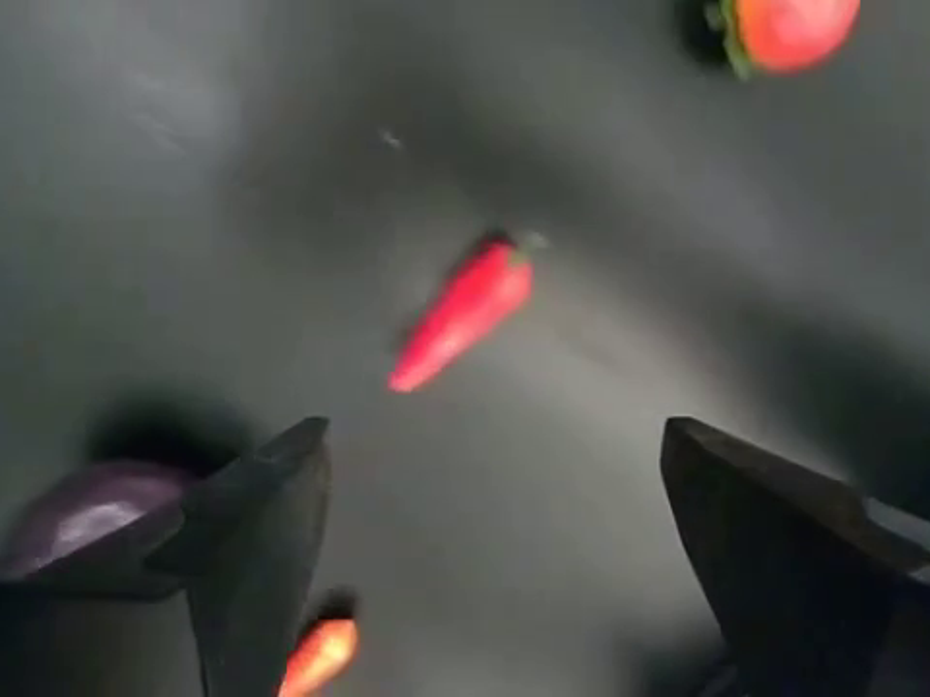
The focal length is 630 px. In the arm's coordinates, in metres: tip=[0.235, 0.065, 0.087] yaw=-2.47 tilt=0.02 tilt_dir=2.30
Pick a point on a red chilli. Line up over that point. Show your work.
Red chilli: at (485, 293)
Going straight down, the gripper lands at: (489, 307)
Gap right in the image ≈ -0.002 m
Gap up in the image ≈ 0.004 m
Image right, in the arm's axes = (cos(yaw), sin(yaw)) = (cos(-2.47), sin(-2.47)) = (-0.783, -0.622)
Image up, in the arm's axes = (-sin(yaw), cos(yaw)) = (0.622, -0.783)
Move = gap right × image right + gap up × image up = -0.002 × (-0.783, -0.622) + 0.004 × (0.622, -0.783) = (0.004, -0.002) m
Target = tip + move = (0.235, 0.065) + (0.004, -0.002) = (0.239, 0.063) m
Distance to move = √(0.004² + (-0.002)²) = 0.004 m
Lined up before the move (within 0.02 m)? 0.004 < 0.02, so yes
